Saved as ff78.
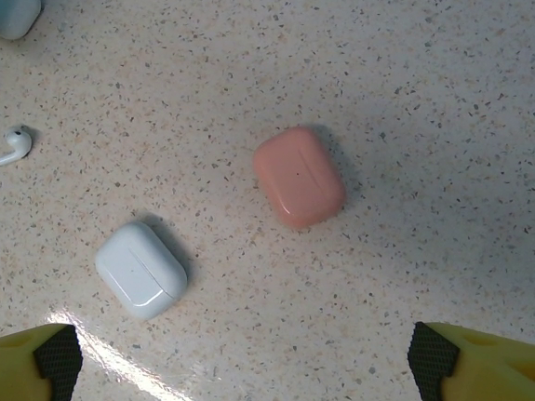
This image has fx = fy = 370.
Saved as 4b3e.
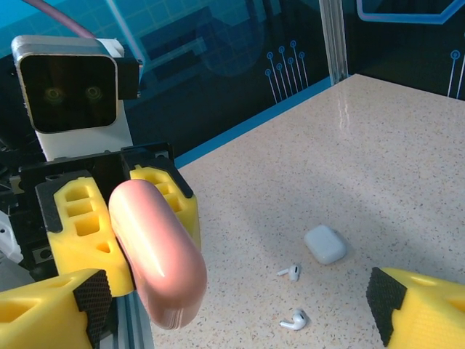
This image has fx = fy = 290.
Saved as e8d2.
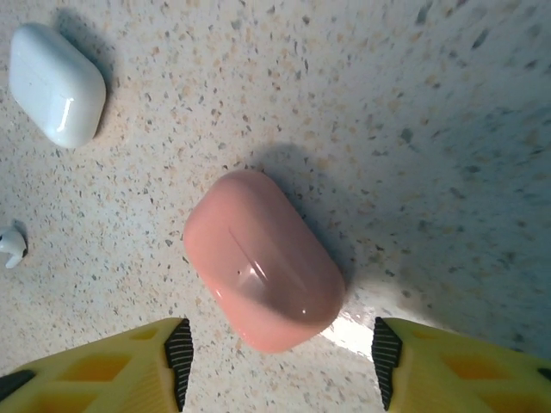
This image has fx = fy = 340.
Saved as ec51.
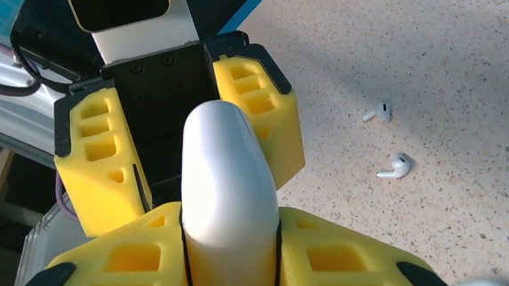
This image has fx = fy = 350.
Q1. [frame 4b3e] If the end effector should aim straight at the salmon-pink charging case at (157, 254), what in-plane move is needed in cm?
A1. 2.8 cm left, 0.5 cm up.

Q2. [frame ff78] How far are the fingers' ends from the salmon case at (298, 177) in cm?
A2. 13.7 cm.

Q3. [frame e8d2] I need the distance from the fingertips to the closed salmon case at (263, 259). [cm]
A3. 2.2 cm.

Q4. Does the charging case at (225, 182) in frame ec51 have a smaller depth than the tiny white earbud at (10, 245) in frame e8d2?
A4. Yes.

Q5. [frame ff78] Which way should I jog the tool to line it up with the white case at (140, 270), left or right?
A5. Left.

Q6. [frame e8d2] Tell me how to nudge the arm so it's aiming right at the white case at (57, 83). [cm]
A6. 9.8 cm left, 5.7 cm up.

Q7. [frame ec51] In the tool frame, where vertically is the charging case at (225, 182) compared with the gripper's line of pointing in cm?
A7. 2.6 cm up.

